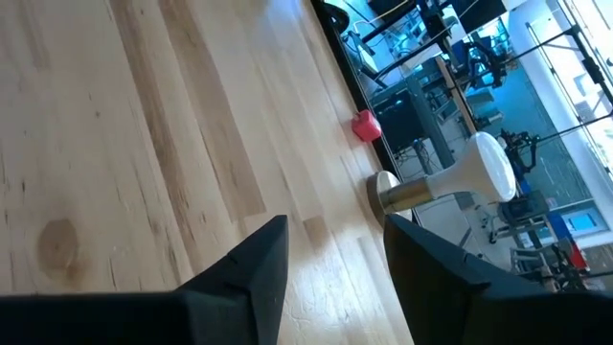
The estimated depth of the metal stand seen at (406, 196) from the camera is 0.453 metres.
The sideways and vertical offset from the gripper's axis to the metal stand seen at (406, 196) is 0.124 metres right and 0.136 metres down.
